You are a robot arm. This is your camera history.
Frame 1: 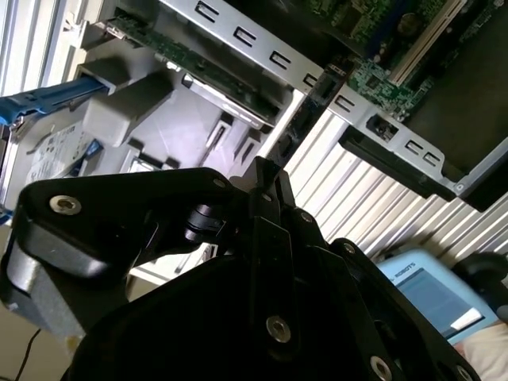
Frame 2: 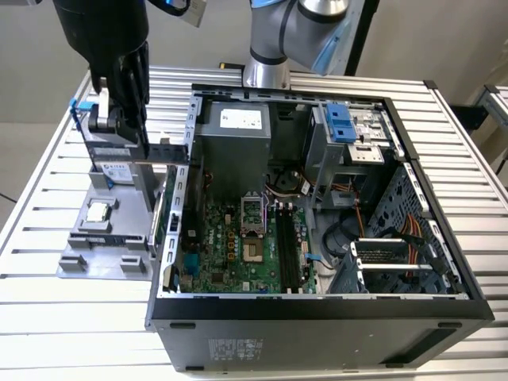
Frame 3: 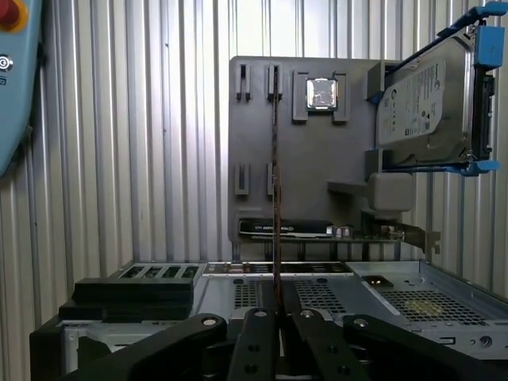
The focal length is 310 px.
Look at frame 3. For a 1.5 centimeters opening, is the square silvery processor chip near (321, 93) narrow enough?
No
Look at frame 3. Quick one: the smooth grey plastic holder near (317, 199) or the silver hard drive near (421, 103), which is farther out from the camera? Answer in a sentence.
The smooth grey plastic holder is further away.
